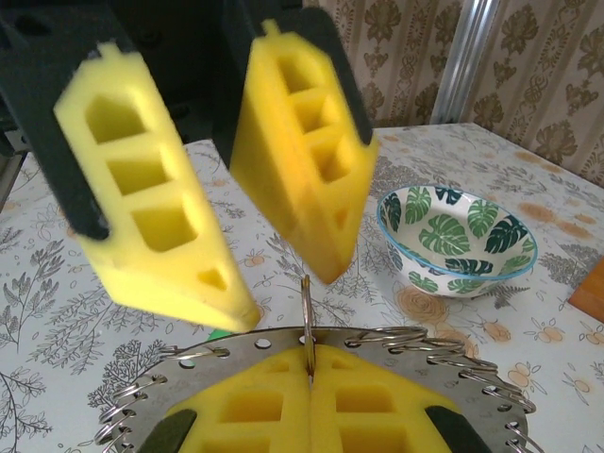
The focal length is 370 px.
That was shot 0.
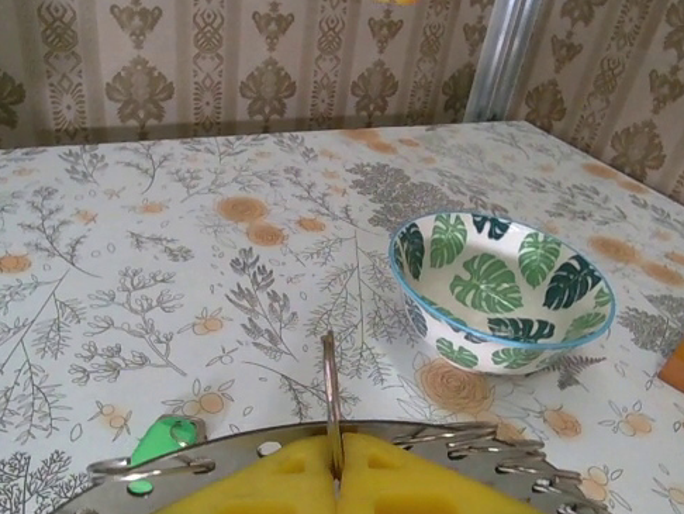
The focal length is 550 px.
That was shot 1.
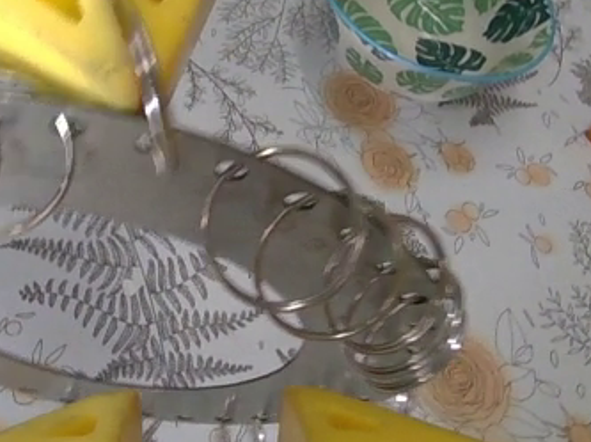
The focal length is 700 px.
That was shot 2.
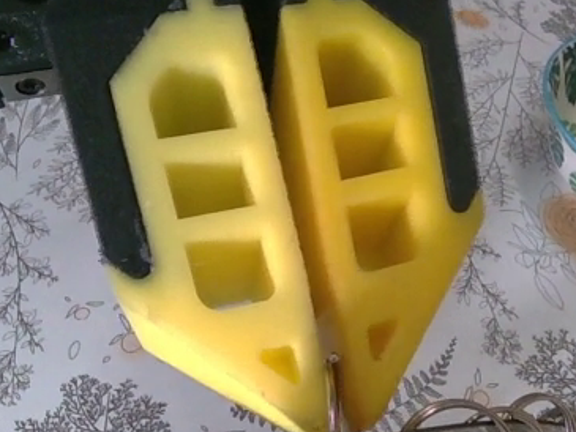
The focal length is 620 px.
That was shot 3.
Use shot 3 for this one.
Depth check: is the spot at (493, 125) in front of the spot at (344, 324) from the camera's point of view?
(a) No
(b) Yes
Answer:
a
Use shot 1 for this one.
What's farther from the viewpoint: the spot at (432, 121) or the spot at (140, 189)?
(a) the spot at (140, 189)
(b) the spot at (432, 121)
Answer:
b
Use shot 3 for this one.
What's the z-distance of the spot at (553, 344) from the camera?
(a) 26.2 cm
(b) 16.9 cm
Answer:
a
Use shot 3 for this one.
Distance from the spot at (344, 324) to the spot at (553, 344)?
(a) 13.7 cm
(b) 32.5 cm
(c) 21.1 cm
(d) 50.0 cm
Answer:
c
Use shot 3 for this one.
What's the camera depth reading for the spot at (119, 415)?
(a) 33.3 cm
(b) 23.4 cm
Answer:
b
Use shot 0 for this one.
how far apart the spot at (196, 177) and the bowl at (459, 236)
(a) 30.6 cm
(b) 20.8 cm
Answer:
a
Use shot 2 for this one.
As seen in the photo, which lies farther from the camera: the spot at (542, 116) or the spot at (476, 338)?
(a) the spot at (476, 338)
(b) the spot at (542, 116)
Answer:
b
